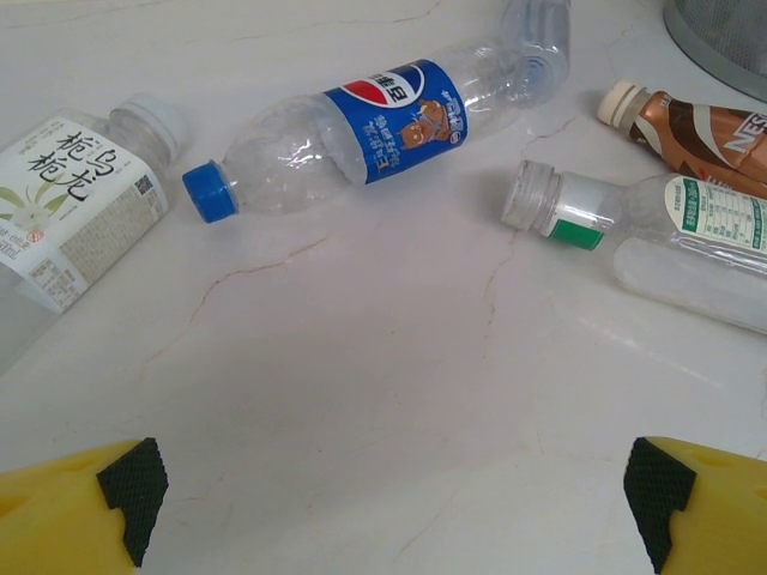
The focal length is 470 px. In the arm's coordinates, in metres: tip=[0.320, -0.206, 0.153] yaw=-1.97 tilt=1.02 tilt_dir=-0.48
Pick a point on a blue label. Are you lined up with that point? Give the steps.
Blue label: pixel (405, 113)
Going straight down, the gripper lands at: (351, 531)
Gap right in the image ≈ 0.021 m
Gap up in the image ≈ 0.214 m
Image right, in the arm's axes = (cos(yaw), sin(yaw)) = (cos(-1.97), sin(-1.97)) = (-0.389, -0.921)
Image up, in the arm's axes = (-sin(yaw), cos(yaw)) = (0.921, -0.389)
Move = gap right × image right + gap up × image up = 0.021 × (-0.389, -0.921) + 0.214 × (0.921, -0.389) = (0.189, -0.103) m
New position = tip + move = (0.320, -0.206) + (0.189, -0.103) = (0.509, -0.309) m
Length of the move = √(0.189² + (-0.103)²) = 0.215 m
Lined up (within 0.02 m)? 0.215 ≥ 0.02, so no
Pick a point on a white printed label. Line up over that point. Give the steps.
White printed label: pixel (80, 198)
Going straight down, the gripper lands at: (351, 531)
Gap right in the image ≈ -0.139 m
Gap up in the image ≈ 0.136 m
Image right, in the arm's axes = (cos(yaw), sin(yaw)) = (cos(-1.97), sin(-1.97)) = (-0.389, -0.921)
Image up, in the arm's axes = (-sin(yaw), cos(yaw)) = (0.921, -0.389)
Move = gap right × image right + gap up × image up = -0.139 × (-0.389, -0.921) + 0.136 × (0.921, -0.389) = (0.179, 0.075) m
New position = tip + move = (0.320, -0.206) + (0.179, 0.075) = (0.499, -0.131) m
Length of the move = √(0.179² + 0.075²) = 0.194 m
Lined up already (within 0.02 m)? 0.194 ≥ 0.02, so no
